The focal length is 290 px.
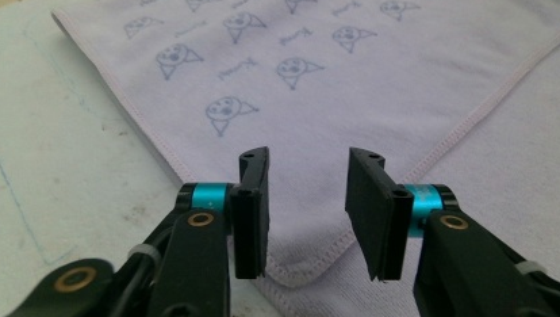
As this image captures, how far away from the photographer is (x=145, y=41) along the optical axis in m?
0.222

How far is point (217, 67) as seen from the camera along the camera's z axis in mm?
203

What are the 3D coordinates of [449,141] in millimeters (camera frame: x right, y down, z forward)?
(94, -9, 162)

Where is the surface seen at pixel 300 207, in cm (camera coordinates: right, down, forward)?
(1.0, 2.4, 14.3)

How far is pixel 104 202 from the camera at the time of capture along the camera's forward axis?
0.147m

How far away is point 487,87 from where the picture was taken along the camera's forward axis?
18.4 centimetres

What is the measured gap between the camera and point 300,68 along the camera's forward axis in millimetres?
199

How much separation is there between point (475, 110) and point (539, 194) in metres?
0.057

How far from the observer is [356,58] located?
0.668 feet

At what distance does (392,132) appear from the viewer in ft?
0.546

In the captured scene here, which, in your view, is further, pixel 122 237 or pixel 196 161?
pixel 196 161

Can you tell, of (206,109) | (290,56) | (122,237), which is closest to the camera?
(122,237)

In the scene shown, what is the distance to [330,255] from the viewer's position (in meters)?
0.130

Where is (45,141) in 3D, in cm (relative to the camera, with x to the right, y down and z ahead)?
(-13.7, -1.0, 17.0)

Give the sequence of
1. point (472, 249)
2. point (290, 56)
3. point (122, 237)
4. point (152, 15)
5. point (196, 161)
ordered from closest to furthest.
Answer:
point (472, 249)
point (122, 237)
point (196, 161)
point (290, 56)
point (152, 15)

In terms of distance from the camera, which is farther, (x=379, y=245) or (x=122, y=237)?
(x=122, y=237)

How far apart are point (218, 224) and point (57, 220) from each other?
121 millimetres

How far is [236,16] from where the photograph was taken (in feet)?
0.777

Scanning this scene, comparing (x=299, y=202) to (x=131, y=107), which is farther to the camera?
(x=131, y=107)

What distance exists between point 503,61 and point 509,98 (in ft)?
0.119

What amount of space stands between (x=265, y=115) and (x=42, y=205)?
125 millimetres

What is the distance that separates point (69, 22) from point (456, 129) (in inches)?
11.74

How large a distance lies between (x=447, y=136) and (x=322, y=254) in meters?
0.099
